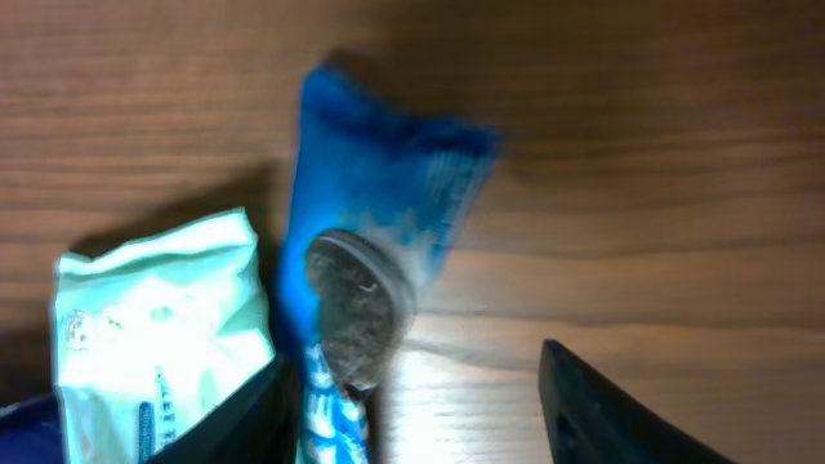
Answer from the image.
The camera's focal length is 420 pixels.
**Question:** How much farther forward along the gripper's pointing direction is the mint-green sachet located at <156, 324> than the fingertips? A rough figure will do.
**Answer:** 3 centimeters along the approach axis.

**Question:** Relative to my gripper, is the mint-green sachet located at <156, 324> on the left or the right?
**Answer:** It's left for the mint-green sachet located at <156, 324>.

